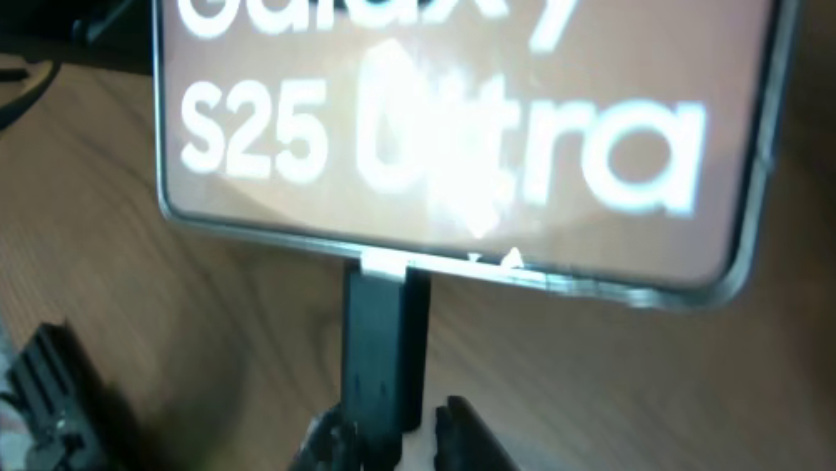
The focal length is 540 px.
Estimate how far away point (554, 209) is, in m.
0.062
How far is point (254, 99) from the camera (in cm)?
7.3
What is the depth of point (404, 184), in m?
0.067
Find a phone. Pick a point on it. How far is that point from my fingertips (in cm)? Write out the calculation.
Where the fingertips would meet: at (379, 450), depth ≈ 9.5 cm
Phone: at (473, 114), depth ≈ 6.3 cm
Forward = object depth - fingertip depth = 6.3 - 9.5 = -3.2 cm
Right of the fingertips ≈ 1.1 cm
Down from the fingertips ≈ -5.1 cm
Distance = sqrt(forward^2 + right^2 + down^2) = sqrt((-3.2)^2 + 1.1^2 + (-5.1)^2) = 6.1 cm
